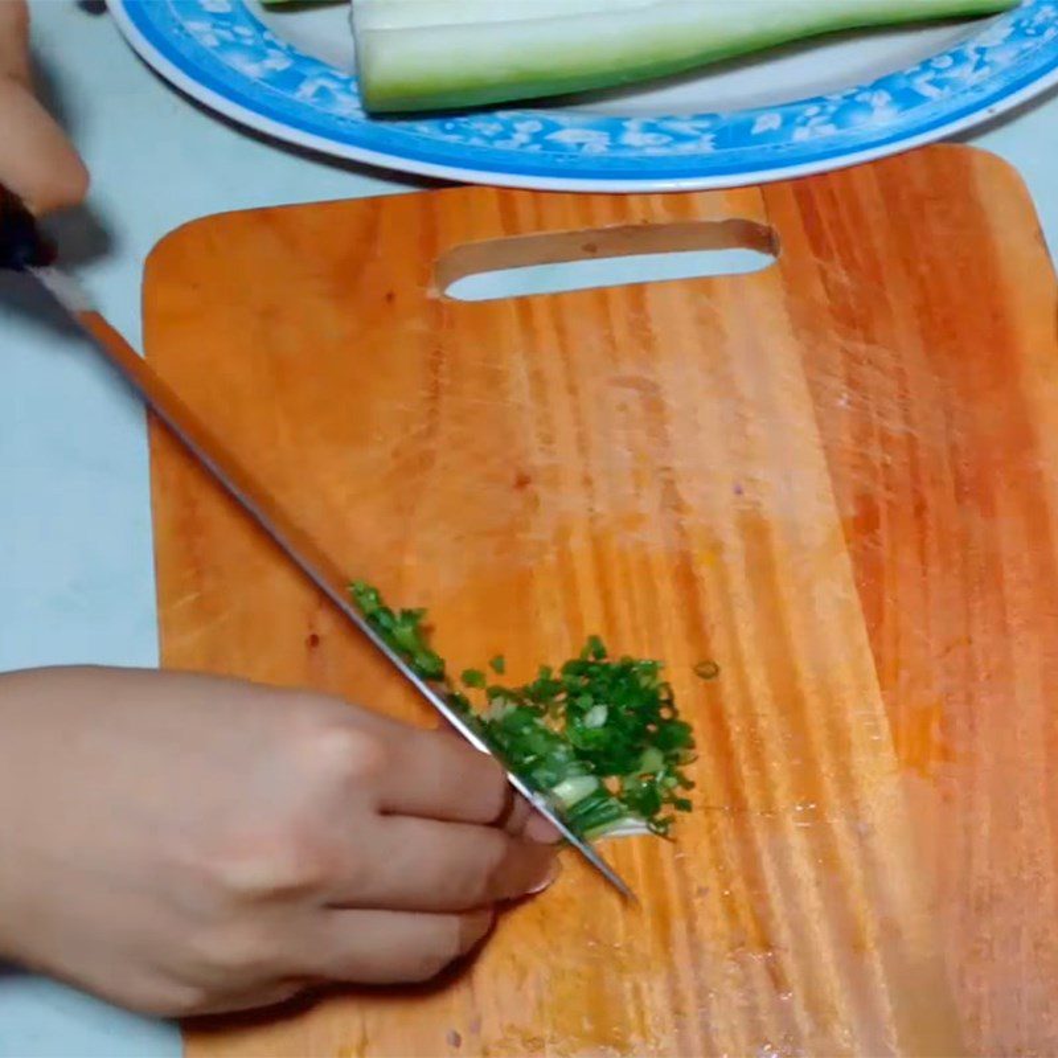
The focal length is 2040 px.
Could you estimate how far the cutting board handle hole is from the camera in centimetres? Just the number.
Answer: 59.8
How much distance lies between the spot at <582, 669> and the cutting board handle hole @ <603, 259>, point to point in centimetres? Just the number.
Answer: 14.1
Need depth of the spot at <685, 60> from the camera. In centimetres, please. Just the number.
Answer: 61.9
So how far away from us is the spot at <582, 669> in this picture in centimetres? Just the number.
Answer: 51.7
What's the camera depth reading for the spot at <803, 813> in centimetres? Just the number.
Answer: 50.4
what is distance between the spot at <803, 813> and the spot at <251, 373>
In centimetres, please. Just the number.
Answer: 19.3
What's the distance to the spot at <251, 373> from the camera position in centimetres? Just the number.
Answer: 56.4
